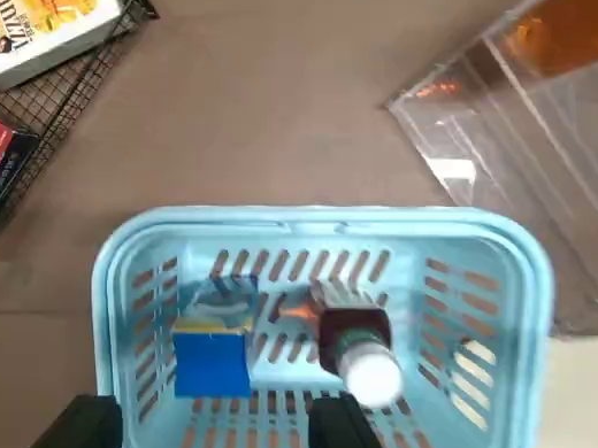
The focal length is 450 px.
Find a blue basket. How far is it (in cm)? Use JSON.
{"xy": [320, 222], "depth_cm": 30.7}
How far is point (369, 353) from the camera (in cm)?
29.8
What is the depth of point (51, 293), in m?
0.507
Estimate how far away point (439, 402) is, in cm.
42.3
